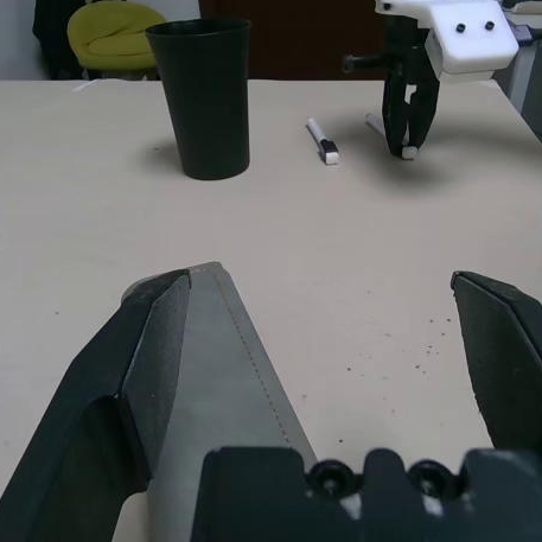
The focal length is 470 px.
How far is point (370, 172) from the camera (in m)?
0.400
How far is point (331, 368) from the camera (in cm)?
22.0
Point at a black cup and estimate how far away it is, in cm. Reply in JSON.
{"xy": [202, 55], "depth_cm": 33.4}
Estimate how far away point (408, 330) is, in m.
0.239
